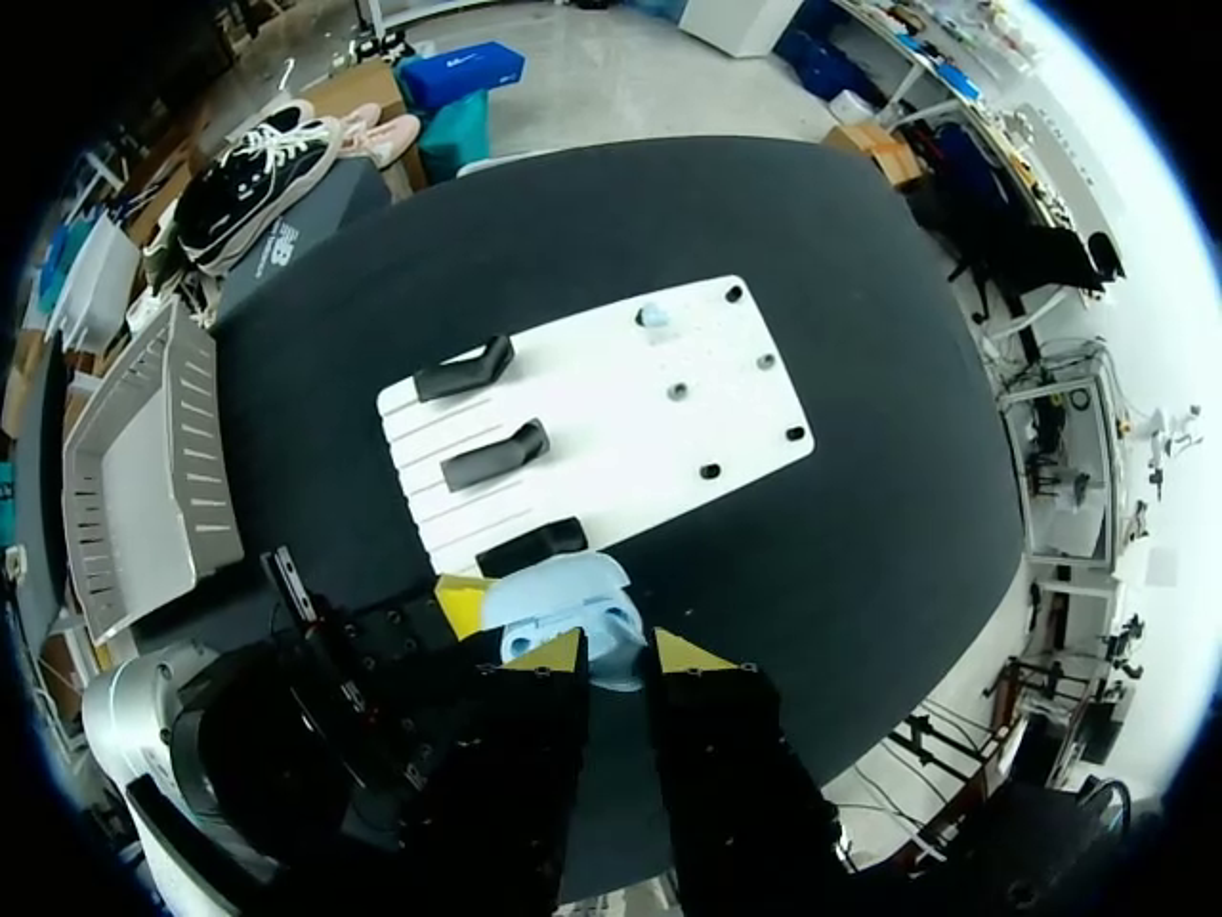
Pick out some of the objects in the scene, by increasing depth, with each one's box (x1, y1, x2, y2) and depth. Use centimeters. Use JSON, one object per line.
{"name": "yellow object", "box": [655, 629, 739, 674], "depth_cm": 9.7}
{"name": "yellow object", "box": [435, 575, 493, 640], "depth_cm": 12.9}
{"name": "white board", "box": [378, 277, 813, 575], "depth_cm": 27.7}

